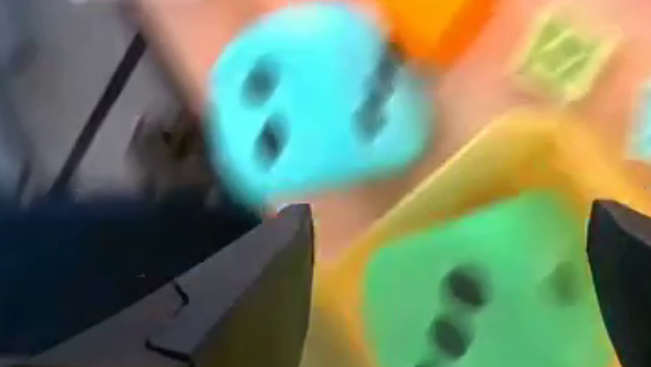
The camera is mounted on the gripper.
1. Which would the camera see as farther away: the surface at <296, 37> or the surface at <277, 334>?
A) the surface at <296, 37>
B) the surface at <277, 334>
A
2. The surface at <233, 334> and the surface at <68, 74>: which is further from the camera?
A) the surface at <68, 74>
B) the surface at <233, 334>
A
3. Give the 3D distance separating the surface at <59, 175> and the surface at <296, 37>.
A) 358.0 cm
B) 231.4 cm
B
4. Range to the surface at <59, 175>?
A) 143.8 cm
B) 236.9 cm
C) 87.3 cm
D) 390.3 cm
B
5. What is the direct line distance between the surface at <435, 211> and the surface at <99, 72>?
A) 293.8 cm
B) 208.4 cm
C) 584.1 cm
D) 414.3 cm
B
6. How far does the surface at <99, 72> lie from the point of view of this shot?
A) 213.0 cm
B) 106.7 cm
A
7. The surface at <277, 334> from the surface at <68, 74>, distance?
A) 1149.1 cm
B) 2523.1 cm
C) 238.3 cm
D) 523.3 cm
C
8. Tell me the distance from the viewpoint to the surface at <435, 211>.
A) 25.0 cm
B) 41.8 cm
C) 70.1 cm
A
